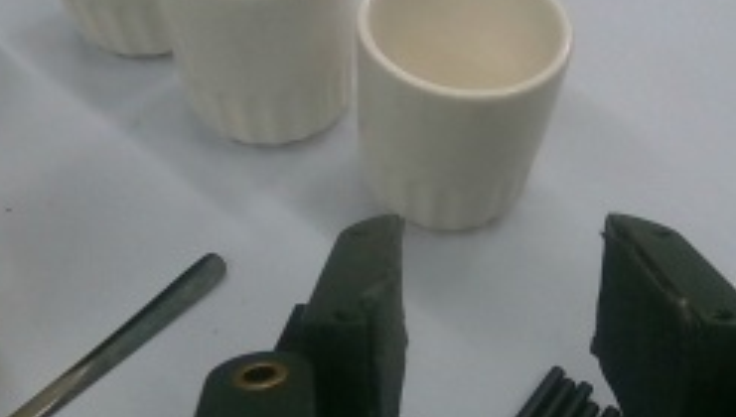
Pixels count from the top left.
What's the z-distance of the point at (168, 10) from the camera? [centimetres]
It's about 20.6 centimetres away.
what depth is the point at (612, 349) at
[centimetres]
9.2 centimetres from the camera.
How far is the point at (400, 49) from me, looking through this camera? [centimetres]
21.3 centimetres, roughly.
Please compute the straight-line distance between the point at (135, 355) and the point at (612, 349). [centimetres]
About 14.8 centimetres apart.
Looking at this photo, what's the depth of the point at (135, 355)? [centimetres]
About 19.6 centimetres from the camera.
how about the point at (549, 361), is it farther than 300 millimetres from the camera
no
